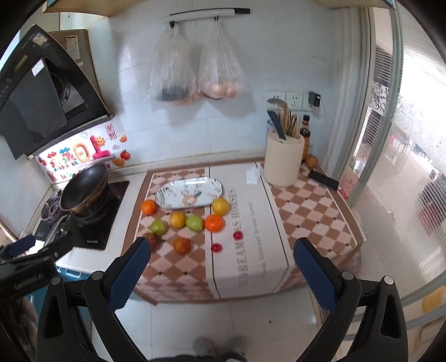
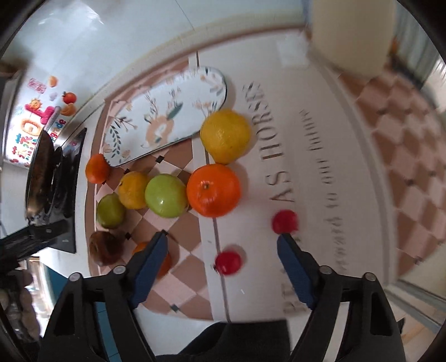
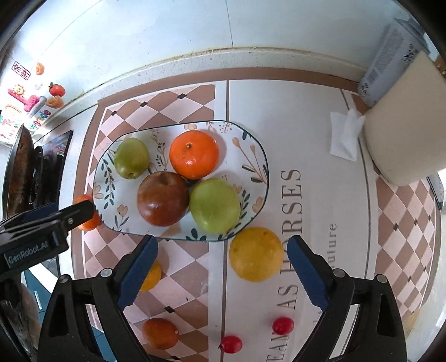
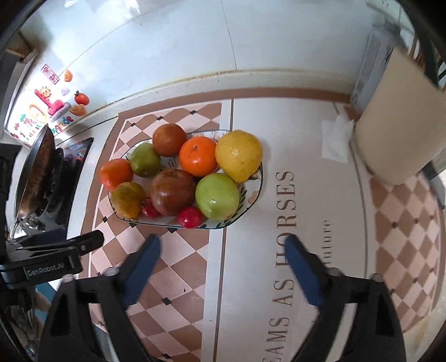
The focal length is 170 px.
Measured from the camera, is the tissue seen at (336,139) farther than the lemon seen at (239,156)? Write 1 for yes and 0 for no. 1
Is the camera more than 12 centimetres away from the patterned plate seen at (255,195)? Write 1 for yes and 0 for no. 1
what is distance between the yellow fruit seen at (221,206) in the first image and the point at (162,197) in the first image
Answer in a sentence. Measured point to point, the yellow fruit seen at (221,206) in the first image and the point at (162,197) in the first image are 26.1 centimetres apart.
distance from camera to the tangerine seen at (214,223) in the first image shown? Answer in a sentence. The tangerine seen at (214,223) in the first image shown sits 54.8 centimetres from the camera.
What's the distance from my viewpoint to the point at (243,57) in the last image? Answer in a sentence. Relative to the camera, the point at (243,57) in the last image sits at a depth of 26.6 centimetres.
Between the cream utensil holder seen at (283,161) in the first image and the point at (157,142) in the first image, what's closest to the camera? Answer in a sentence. The cream utensil holder seen at (283,161) in the first image and the point at (157,142) in the first image differ in depth, and the closer of them is the cream utensil holder seen at (283,161) in the first image.
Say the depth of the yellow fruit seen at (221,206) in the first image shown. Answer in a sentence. The distance between the lens and the yellow fruit seen at (221,206) in the first image shown is 58.5 centimetres.
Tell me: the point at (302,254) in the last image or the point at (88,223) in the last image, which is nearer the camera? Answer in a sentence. In the depth comparison of the point at (302,254) in the last image and the point at (88,223) in the last image, the closer one is the point at (302,254) in the last image.
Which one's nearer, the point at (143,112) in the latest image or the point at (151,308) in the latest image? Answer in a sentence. In the comparison between the point at (143,112) in the latest image and the point at (151,308) in the latest image, the closer to the camera is the point at (151,308) in the latest image.
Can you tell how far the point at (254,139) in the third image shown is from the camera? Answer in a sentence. In camera coordinates, the point at (254,139) in the third image shown has a depth of 20.6 centimetres.
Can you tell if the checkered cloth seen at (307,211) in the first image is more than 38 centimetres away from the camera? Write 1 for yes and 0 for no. 1
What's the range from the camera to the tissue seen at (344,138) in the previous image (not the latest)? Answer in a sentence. Relative to the camera, the tissue seen at (344,138) in the previous image (not the latest) sits at a depth of 20.0 centimetres.
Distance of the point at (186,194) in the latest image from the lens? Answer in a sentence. The point at (186,194) in the latest image sits 21.5 centimetres from the camera.
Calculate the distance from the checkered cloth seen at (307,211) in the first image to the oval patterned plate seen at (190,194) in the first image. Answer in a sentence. The direct distance between the checkered cloth seen at (307,211) in the first image and the oval patterned plate seen at (190,194) in the first image works out to 46.7 centimetres.
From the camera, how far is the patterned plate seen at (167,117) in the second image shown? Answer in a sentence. In camera coordinates, the patterned plate seen at (167,117) in the second image shown has a depth of 27.2 centimetres.
